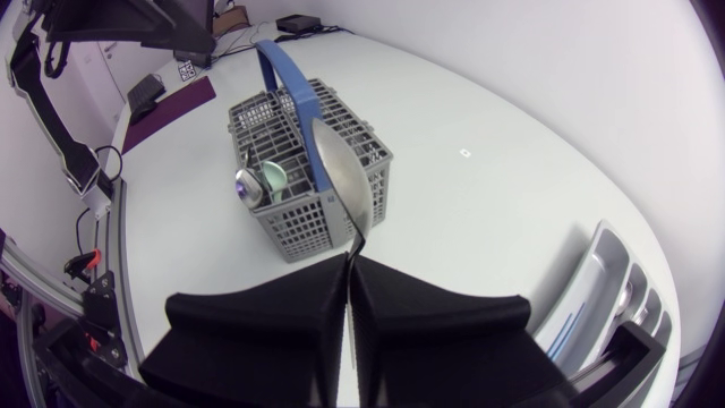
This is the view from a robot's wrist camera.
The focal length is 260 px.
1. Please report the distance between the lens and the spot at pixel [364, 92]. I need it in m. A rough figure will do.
around 0.56 metres
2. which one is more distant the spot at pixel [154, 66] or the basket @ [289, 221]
the spot at pixel [154, 66]
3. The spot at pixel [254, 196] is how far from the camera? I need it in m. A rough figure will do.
around 0.22 metres
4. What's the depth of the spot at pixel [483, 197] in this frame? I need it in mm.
around 357 millimetres
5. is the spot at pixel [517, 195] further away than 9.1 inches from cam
yes
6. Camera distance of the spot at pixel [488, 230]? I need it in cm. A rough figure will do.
around 32 centimetres
